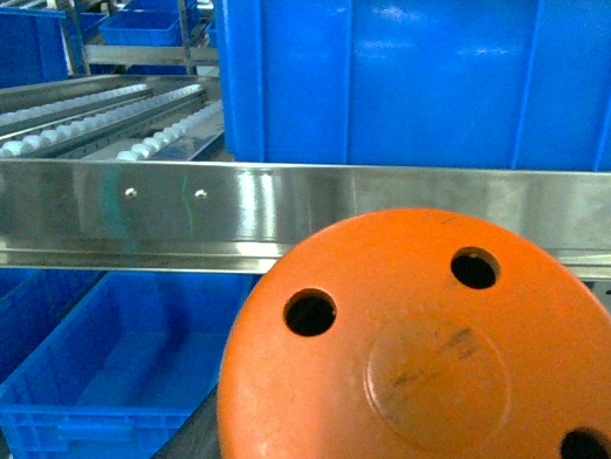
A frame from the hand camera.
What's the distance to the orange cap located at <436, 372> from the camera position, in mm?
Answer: 70 millimeters.
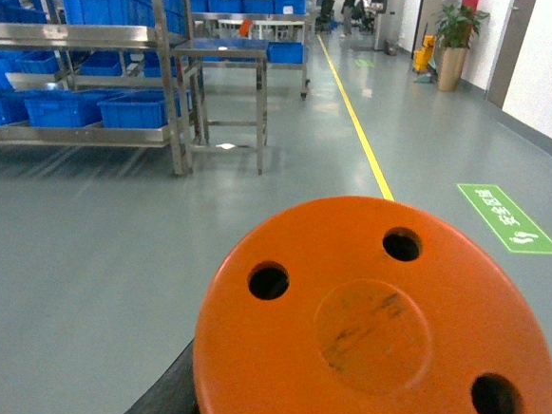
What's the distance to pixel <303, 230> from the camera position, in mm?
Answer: 84 millimeters.
